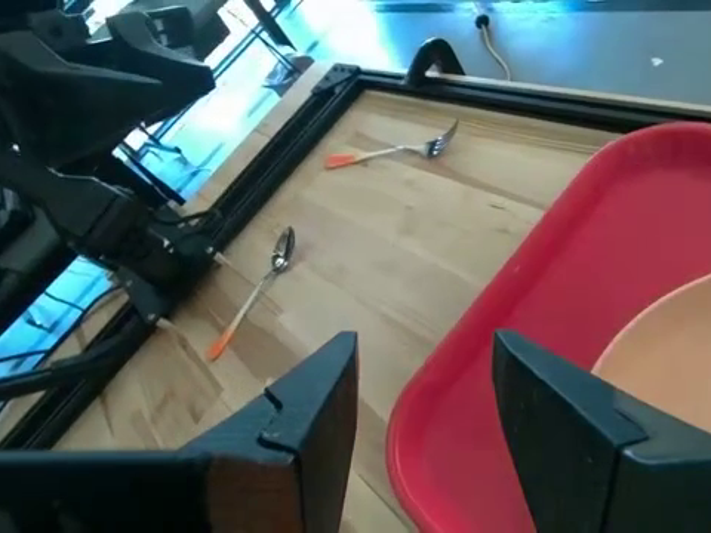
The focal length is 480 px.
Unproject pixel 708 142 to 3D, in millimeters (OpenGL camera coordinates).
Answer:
(261, 92, -337)

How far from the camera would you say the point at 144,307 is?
618 mm

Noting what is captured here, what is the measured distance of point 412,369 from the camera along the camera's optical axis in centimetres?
39.6

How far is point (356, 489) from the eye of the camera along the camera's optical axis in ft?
1.198

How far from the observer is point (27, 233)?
2.916ft

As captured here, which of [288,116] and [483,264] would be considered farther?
[288,116]

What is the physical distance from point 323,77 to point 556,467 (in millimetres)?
732

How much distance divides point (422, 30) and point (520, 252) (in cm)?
250.2

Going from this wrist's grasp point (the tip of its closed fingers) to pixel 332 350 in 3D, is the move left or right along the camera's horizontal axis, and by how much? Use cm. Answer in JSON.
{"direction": "left", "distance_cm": 2.2}

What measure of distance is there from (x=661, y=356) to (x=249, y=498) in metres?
0.315

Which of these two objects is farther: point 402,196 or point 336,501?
point 402,196

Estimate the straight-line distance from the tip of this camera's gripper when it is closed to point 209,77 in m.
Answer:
0.206

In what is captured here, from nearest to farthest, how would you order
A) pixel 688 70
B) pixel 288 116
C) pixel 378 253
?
pixel 378 253
pixel 288 116
pixel 688 70

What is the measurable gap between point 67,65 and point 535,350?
24.7cm

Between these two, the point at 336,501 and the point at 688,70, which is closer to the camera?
the point at 336,501

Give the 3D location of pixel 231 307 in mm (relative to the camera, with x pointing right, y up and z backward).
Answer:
(-143, -48, -572)

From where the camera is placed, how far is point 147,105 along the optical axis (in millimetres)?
229

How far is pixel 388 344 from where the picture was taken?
42.3 cm

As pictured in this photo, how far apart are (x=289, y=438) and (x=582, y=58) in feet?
6.794

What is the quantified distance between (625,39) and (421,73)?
155.0cm

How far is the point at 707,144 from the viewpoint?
0.338 meters

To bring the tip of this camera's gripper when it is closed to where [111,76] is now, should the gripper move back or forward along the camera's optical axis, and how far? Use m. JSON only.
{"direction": "forward", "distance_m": 0.116}

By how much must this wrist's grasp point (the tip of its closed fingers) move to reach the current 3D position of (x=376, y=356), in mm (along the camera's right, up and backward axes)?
(2, -60, -315)

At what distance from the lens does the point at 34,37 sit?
236mm

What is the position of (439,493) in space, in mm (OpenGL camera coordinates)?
(58, -156, -325)

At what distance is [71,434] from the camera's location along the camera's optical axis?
603mm

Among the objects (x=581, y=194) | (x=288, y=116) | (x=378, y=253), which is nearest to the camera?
(x=581, y=194)
